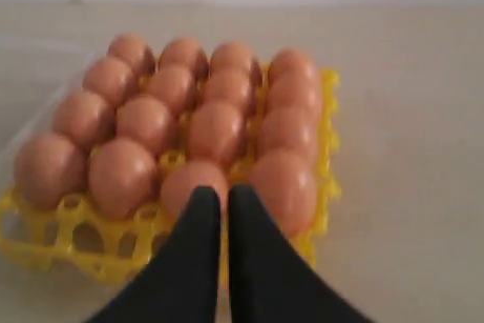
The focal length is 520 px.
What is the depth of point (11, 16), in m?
0.653
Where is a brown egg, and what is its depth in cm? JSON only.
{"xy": [48, 167], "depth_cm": 31.7}
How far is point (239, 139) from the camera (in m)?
0.351
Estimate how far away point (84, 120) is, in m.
0.355
